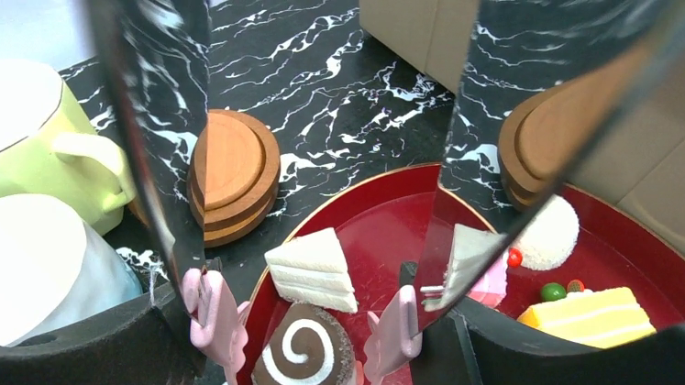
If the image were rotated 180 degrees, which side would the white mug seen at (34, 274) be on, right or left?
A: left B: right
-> B
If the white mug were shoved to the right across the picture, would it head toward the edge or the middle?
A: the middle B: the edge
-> A
